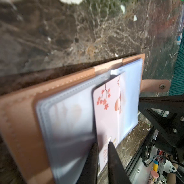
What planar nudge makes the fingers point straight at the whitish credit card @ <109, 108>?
0.8 centimetres right, 3.0 centimetres up
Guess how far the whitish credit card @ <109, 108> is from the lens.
9.5 centimetres
